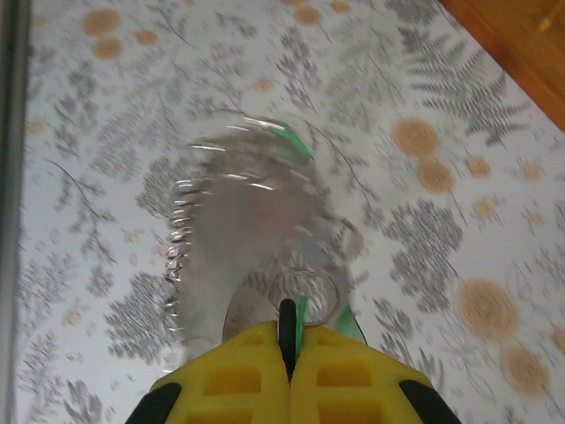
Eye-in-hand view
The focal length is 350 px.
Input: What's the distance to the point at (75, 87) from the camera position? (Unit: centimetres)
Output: around 31 centimetres
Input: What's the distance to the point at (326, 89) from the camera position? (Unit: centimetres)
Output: around 32 centimetres
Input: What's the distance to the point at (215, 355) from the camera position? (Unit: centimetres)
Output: around 7 centimetres
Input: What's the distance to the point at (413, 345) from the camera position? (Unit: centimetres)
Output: around 22 centimetres
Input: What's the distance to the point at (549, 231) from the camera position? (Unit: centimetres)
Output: around 26 centimetres
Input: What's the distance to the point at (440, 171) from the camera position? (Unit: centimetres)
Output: around 28 centimetres
